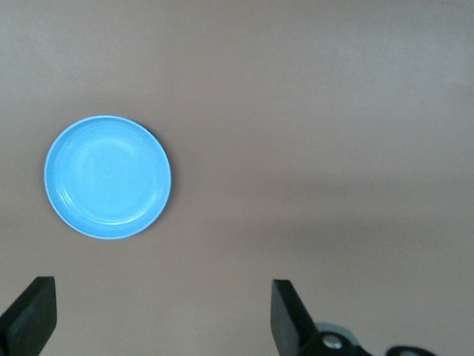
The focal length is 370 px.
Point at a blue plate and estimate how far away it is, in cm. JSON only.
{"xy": [107, 175], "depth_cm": 59.2}
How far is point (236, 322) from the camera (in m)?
0.628
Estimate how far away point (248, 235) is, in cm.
61.0
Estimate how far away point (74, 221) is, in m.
0.591
